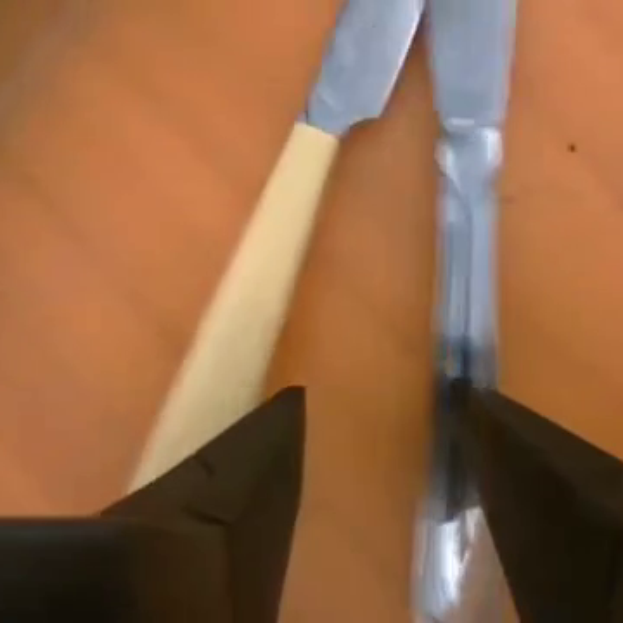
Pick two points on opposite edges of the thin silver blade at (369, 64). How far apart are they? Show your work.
Actual size: about 1.5 cm
Edges: (328, 49), (396, 74)
Size in pixels = sqrt((396 - 328)^2 + (74 - 49)^2) = 72 px
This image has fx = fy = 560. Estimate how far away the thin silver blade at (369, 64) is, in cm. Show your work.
Distance = focal length * actual size / size in pixels = 560 * 1.5 / 72 = 11.7 cm
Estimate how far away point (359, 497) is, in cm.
12.2
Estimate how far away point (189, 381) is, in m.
0.118
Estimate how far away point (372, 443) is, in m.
0.121
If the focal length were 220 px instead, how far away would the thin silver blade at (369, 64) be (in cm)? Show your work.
Distance = focal length * actual size / size in pixels = 220 * 1.5 / 72 = 4.6 cm
